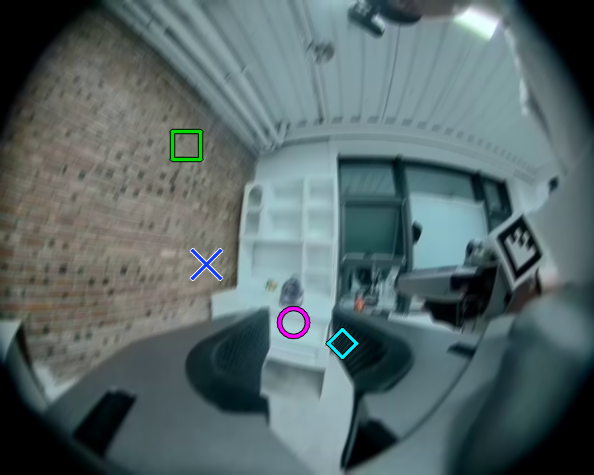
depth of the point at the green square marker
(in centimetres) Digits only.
81.6

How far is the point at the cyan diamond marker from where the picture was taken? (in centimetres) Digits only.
7.9

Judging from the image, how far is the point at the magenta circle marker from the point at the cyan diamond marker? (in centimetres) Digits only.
93.5

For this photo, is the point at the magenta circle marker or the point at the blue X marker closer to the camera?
point at the magenta circle marker

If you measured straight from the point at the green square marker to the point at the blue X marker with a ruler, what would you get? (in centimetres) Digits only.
103.9

